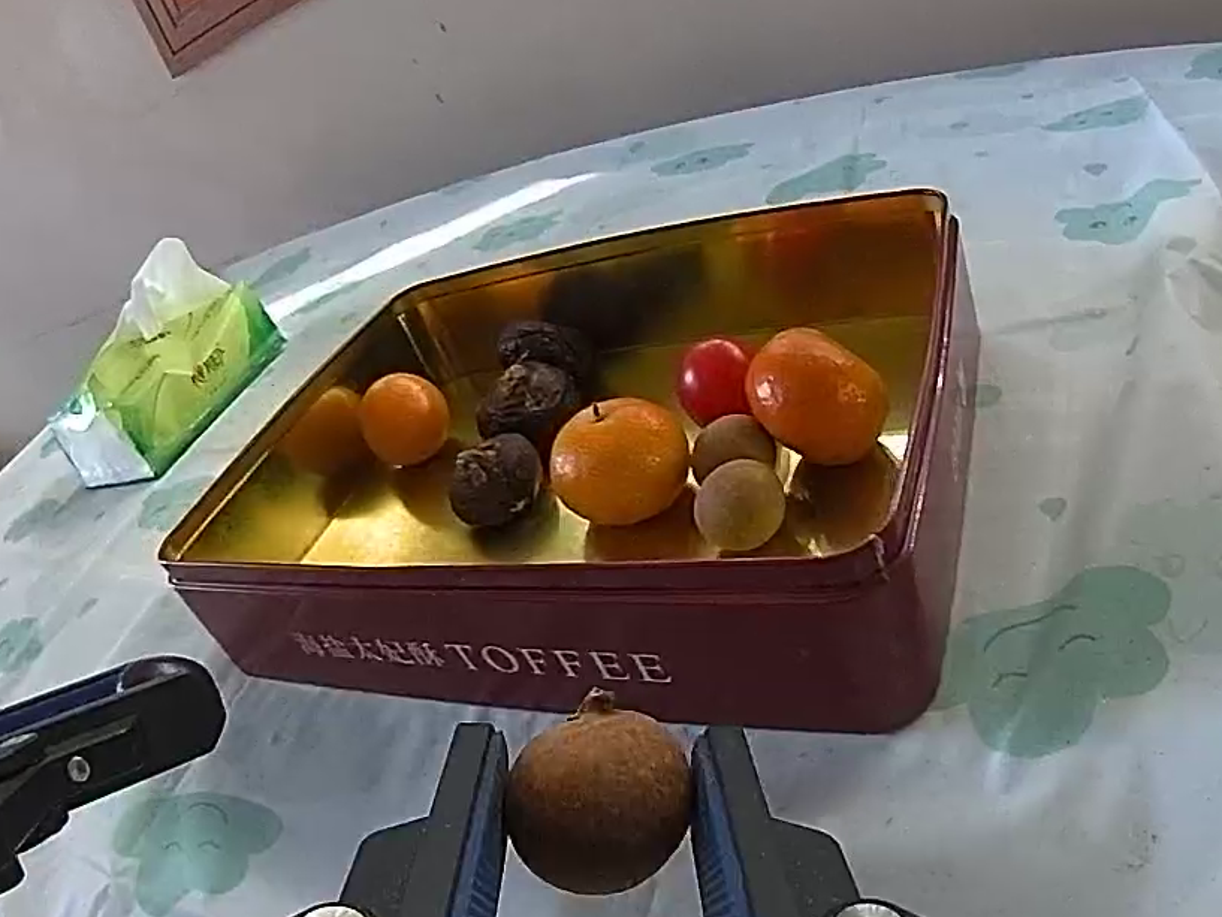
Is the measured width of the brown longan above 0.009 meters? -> yes
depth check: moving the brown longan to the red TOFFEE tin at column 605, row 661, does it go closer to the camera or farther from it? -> farther
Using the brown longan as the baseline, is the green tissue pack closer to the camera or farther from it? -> farther
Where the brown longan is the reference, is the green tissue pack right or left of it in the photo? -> left
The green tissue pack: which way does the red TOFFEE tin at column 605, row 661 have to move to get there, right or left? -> left
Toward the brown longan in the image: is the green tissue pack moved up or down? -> down
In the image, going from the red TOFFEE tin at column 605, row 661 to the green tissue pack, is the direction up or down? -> up
